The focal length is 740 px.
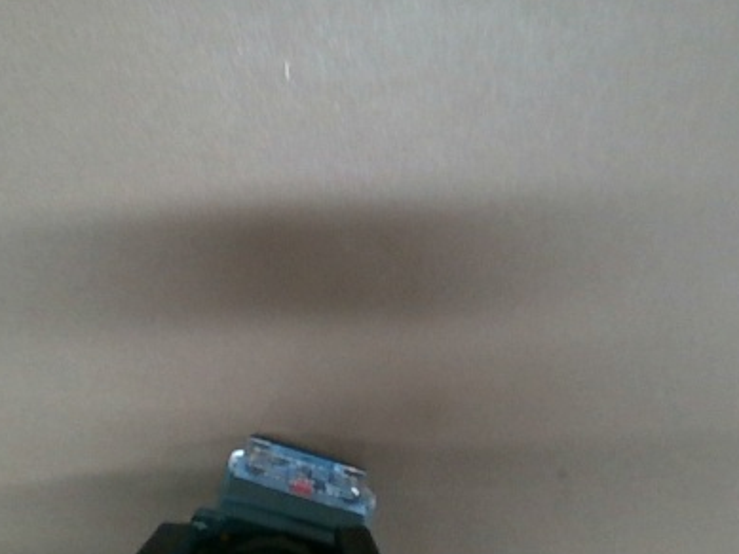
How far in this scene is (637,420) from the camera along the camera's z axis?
19.4cm

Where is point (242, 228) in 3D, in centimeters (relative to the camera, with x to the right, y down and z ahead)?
(-3.2, -1.2, 18.2)

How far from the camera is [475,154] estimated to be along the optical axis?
0.181 m

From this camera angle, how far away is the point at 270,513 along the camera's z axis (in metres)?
0.152

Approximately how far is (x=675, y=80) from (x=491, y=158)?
0.152 ft

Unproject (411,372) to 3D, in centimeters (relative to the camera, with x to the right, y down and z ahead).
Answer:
(1.0, 2.5, 19.0)

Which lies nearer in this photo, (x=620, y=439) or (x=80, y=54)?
(x=80, y=54)

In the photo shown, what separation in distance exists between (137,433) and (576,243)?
123 millimetres

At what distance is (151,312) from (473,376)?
0.085m

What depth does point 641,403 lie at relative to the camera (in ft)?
0.633

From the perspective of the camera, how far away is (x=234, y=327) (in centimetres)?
18.7

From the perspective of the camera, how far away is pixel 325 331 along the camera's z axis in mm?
187

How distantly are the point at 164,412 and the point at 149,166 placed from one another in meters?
0.064

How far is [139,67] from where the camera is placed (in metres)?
0.175

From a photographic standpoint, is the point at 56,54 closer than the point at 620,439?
Yes

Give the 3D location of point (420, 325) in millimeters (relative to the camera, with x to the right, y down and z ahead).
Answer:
(13, 12, 188)

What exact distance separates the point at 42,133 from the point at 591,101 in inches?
5.25

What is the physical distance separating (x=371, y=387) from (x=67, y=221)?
3.47 inches

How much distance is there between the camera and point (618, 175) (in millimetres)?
183

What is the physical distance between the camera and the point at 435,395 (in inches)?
7.52
